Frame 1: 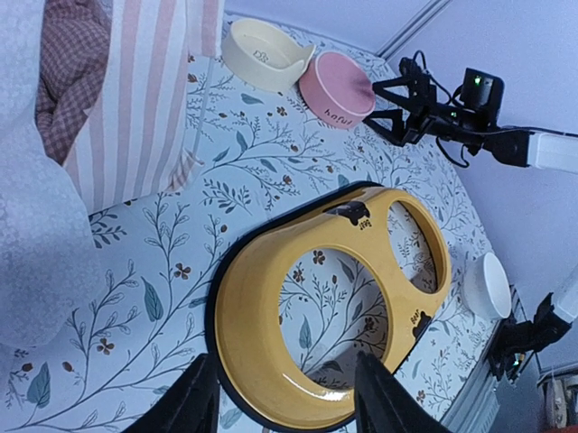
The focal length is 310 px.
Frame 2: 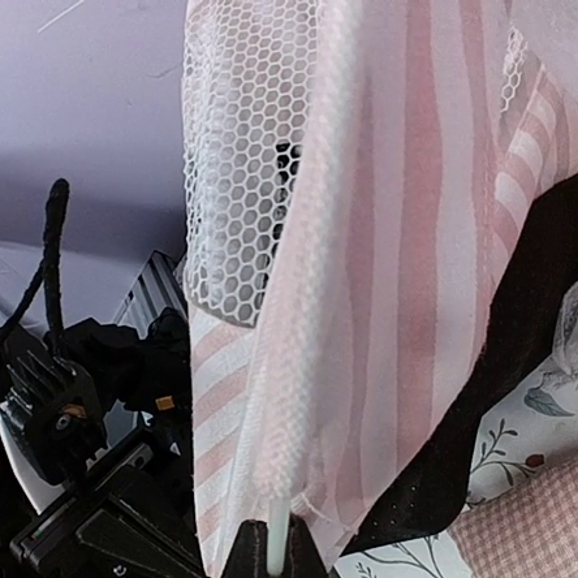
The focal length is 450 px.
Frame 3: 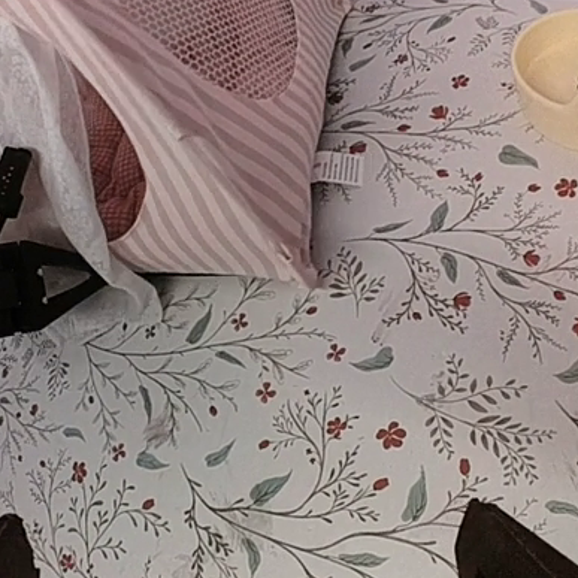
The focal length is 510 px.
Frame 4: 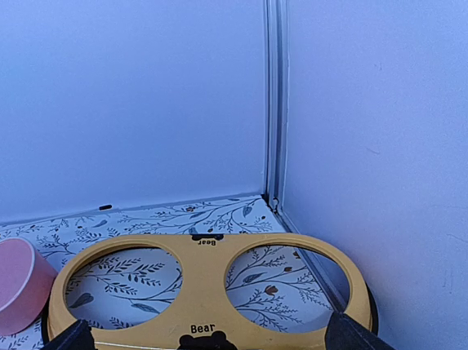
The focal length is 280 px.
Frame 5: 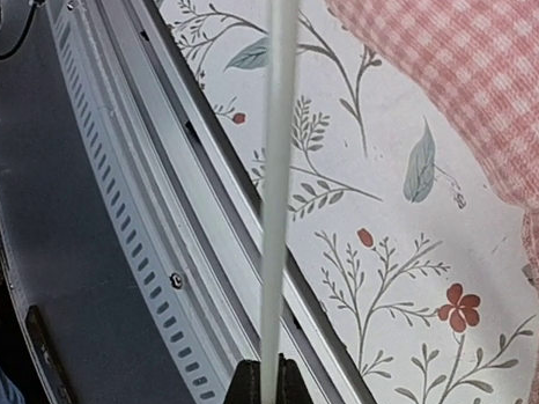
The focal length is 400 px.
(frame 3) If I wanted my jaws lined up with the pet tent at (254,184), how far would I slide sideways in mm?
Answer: right: 8 mm
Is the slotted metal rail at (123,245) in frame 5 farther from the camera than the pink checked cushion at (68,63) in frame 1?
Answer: yes
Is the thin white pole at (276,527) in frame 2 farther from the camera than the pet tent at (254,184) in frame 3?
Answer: no
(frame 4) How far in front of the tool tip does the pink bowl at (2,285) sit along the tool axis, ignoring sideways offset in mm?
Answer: about 114 mm
